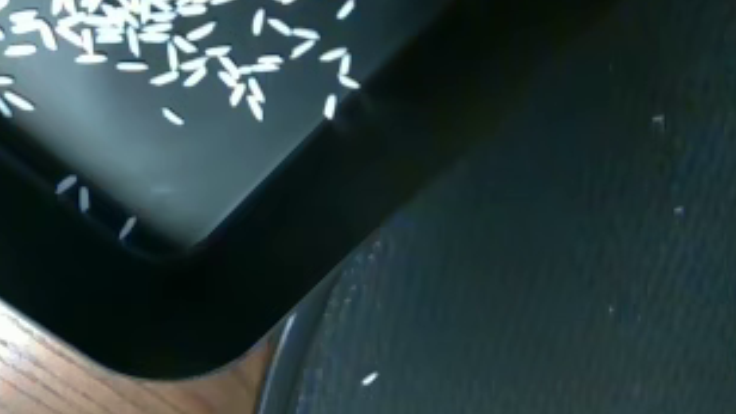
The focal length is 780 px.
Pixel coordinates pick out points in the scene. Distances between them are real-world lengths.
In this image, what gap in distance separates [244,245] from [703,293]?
145 millimetres

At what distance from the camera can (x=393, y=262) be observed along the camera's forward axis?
216 millimetres

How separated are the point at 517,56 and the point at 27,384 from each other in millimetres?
155

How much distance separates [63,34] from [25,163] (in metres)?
0.032

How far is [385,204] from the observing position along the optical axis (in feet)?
0.591

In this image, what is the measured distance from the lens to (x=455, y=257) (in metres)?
0.220

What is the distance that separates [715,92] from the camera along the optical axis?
22.0cm

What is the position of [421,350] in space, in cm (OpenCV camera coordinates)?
(1.5, 4.2, 23.1)

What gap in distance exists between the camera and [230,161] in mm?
191

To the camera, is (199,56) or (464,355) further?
(464,355)

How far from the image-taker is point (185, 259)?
0.196 m

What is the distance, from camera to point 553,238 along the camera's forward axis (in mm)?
226

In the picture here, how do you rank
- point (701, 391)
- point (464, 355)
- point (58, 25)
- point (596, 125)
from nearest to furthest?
point (58, 25), point (596, 125), point (464, 355), point (701, 391)

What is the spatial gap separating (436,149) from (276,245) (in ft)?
0.147

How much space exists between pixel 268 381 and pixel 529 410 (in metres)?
0.088

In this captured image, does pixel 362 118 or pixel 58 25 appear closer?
pixel 58 25

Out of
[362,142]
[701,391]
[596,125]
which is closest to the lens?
[362,142]

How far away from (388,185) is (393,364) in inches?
2.77

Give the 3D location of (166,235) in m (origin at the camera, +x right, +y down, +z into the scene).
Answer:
(-0.052, 0.007, 0.195)

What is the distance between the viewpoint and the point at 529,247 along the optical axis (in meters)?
0.226

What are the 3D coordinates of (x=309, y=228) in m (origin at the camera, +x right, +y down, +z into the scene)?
(-0.015, 0.005, 0.186)

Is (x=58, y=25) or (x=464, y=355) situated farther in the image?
(x=464, y=355)

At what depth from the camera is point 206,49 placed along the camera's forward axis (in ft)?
0.584
